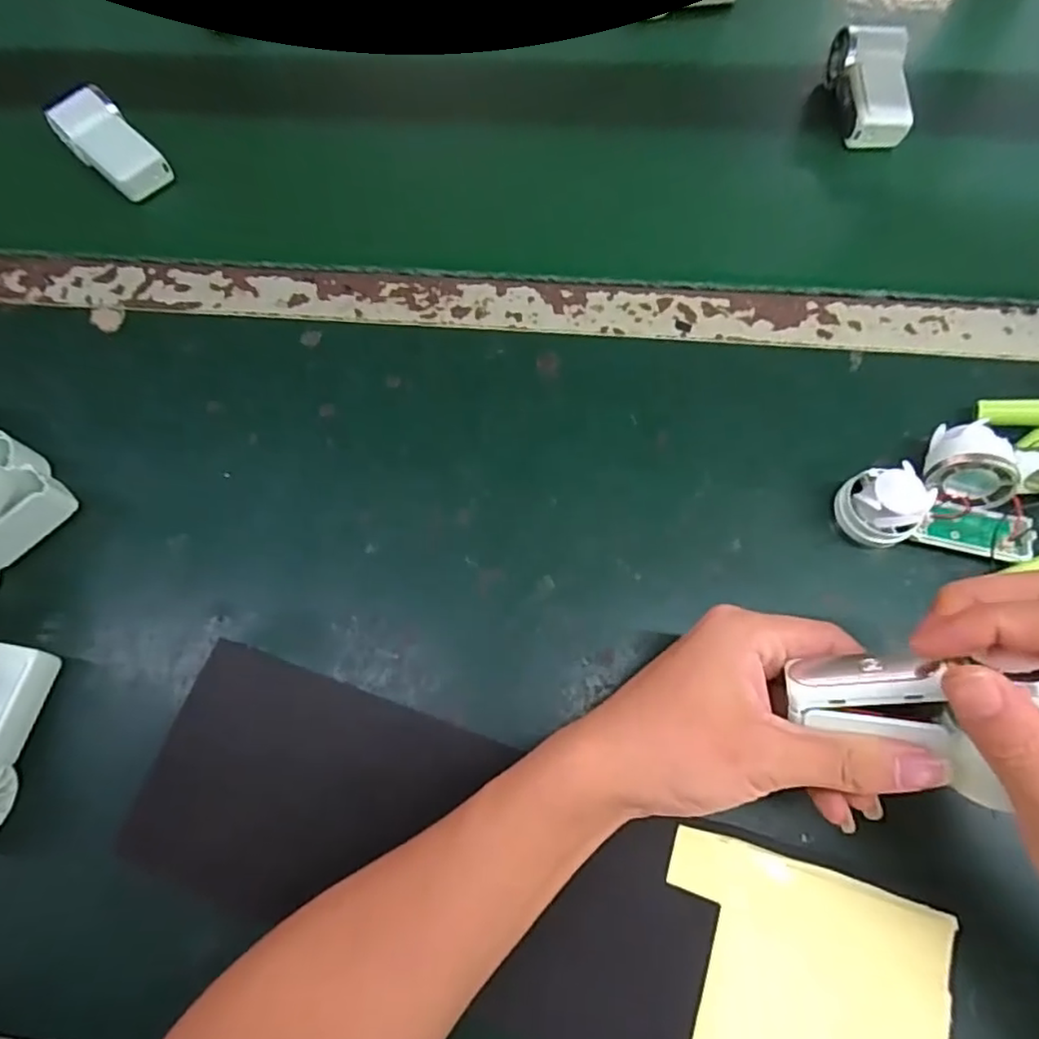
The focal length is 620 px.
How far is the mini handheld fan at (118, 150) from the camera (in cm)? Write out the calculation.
Edges: (64, 97), (155, 194)
True size ≈ 10.2 cm
Size in the image = √((155 − 64)² + (194 − 97)²) = 133 px
Depth = focal length × true size / size in the image = 620 × 10.2 / 133 = 47.5 cm
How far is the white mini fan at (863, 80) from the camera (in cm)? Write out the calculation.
Edges: (869, 25), (869, 150)
True size ≈ 9.3 cm
Size in the image = 150 − 25 = 125 px
Depth = focal length × true size / size in the image = 620 × 9.3 / 125 = 46.1 cm
